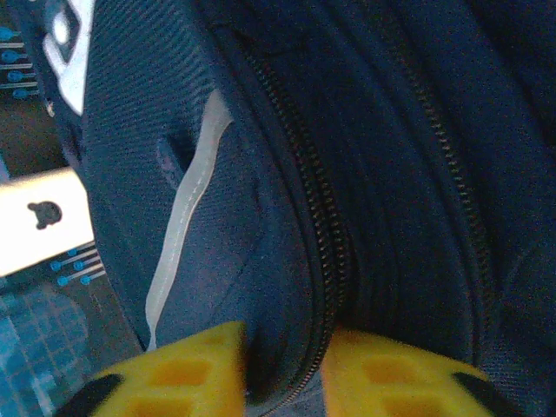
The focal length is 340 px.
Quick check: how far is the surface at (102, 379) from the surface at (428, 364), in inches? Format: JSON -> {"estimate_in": 2.4}
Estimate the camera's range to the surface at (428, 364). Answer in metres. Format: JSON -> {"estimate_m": 0.066}
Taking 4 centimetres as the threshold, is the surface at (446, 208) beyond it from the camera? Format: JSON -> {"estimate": true}
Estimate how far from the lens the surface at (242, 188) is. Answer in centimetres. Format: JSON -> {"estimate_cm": 8.2}
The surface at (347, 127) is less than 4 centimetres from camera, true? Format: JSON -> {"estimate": false}
